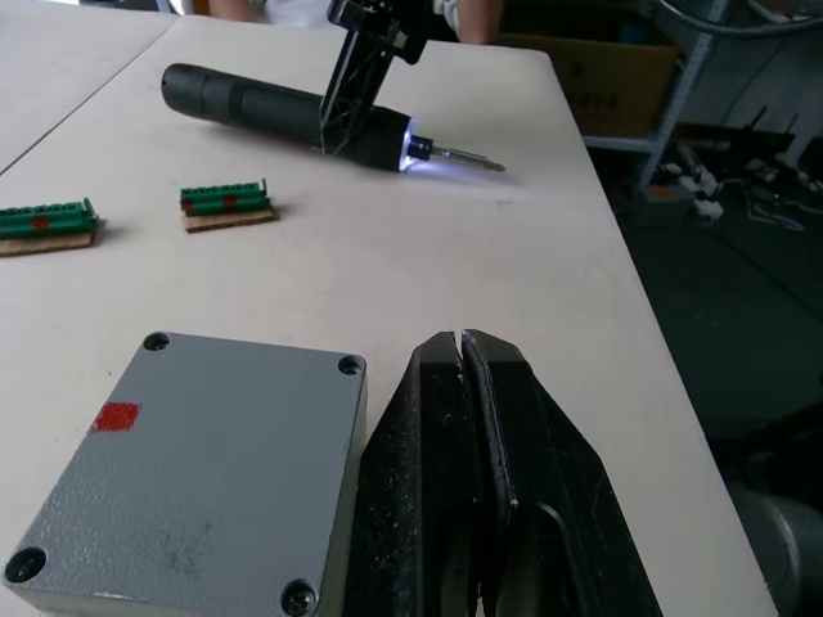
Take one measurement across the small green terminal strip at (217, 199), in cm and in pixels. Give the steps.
Physical size ≈ 4.7 cm
Opposite edges: (180, 204), (267, 194)
Apparent size = sqrt((267 - 180)^2 + (204 - 194)^2) = 88 px
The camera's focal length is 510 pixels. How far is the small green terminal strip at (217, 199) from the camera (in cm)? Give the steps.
Depth = focal length * physical size / apparent size = 510 * 4.7 / 88 = 27.2 cm
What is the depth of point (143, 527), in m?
0.12
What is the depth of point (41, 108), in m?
0.37
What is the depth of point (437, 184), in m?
0.34
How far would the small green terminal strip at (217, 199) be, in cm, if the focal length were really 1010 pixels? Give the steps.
Depth = focal length * physical size / apparent size = 1010 * 4.7 / 88 = 53.9 cm
